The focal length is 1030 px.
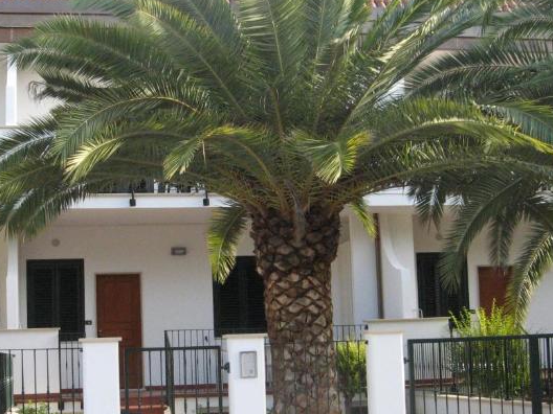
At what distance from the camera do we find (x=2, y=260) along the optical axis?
2016 cm

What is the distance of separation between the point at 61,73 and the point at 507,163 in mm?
5590

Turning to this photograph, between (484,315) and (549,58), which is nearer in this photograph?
(549,58)

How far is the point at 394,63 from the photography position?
11.7 meters

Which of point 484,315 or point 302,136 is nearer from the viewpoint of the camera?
point 302,136

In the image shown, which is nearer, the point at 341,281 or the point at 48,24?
the point at 48,24

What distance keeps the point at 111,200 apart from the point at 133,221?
1.71 m

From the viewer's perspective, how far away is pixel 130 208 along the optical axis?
18.9 meters

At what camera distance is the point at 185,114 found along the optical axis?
11.4 metres

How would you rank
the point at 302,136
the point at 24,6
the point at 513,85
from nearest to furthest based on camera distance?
1. the point at 302,136
2. the point at 513,85
3. the point at 24,6

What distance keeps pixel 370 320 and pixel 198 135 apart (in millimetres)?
10430

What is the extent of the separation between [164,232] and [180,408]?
505cm

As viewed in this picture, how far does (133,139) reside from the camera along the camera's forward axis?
11376mm

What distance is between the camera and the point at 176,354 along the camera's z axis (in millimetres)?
20487

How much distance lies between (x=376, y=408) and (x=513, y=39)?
5308mm

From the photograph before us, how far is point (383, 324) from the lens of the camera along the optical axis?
1880 centimetres

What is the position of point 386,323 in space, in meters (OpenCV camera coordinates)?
(2.03, 2.15, 18.90)

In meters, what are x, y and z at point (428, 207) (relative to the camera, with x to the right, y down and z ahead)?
(2.19, 0.01, 14.81)

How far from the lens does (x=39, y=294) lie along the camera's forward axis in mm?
20733

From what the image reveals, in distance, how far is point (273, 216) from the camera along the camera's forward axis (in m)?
12.4

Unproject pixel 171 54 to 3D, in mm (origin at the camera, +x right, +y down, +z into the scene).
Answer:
(-1145, -1655, 11144)

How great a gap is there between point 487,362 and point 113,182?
5390 mm

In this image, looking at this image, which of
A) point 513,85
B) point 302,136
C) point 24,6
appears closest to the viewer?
point 302,136
